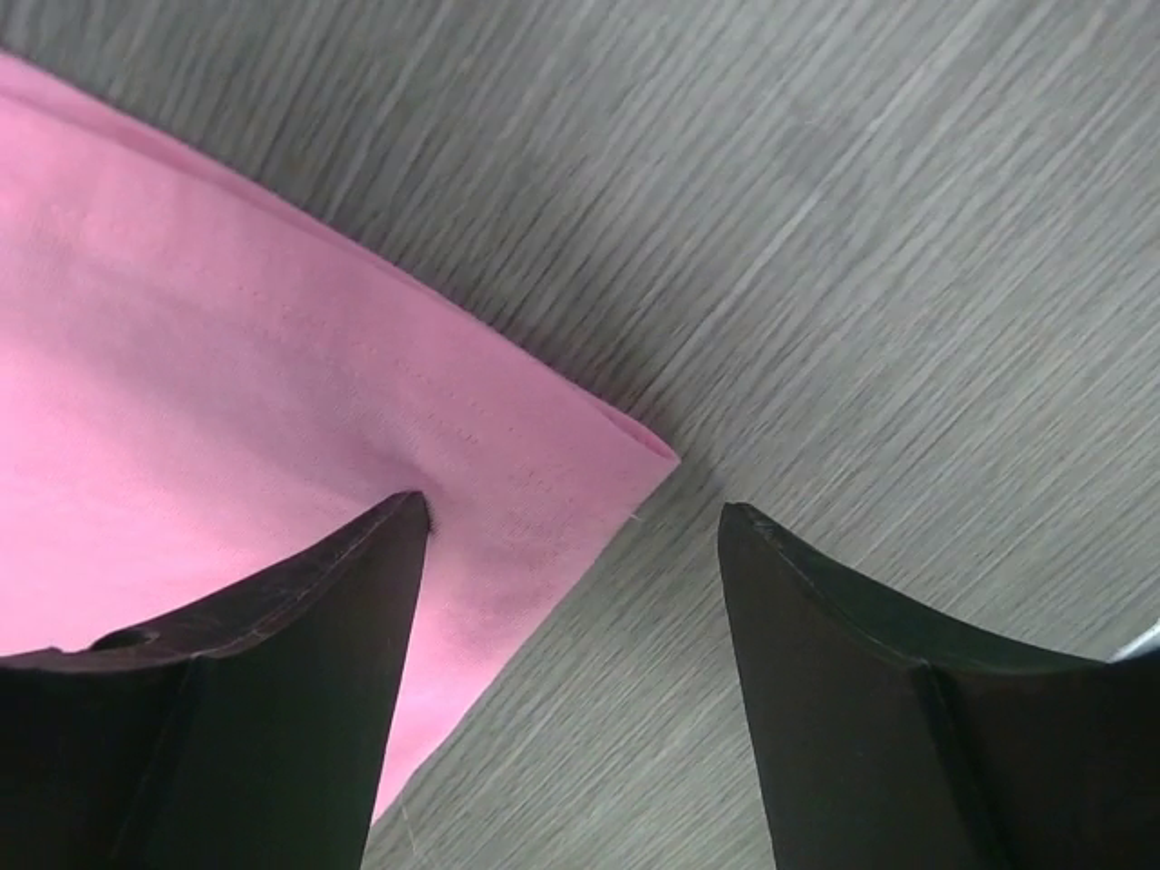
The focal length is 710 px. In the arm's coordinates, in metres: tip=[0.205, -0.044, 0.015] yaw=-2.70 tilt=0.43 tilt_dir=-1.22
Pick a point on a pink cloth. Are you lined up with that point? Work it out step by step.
Pink cloth: at (223, 379)
Spot straight below the gripper: (568, 504)
Error right in the image ≈ -0.066 m
Error up in the image ≈ 0.030 m
Image right, in the arm's axes = (cos(yaw), sin(yaw)) = (cos(-2.70), sin(-2.70)) = (-0.904, -0.427)
Image up, in the arm's axes = (-sin(yaw), cos(yaw)) = (0.427, -0.904)
Move = error right × image right + error up × image up = -0.066 × (-0.904, -0.427) + 0.030 × (0.427, -0.904) = (0.072, 0.001) m
Goal = tip + move = (0.205, -0.044) + (0.072, 0.001) = (0.277, -0.043) m
Distance to move = √(0.072² + 0.001²) = 0.072 m
Lined up (within 0.02 m)? 0.072 ≥ 0.02, so no
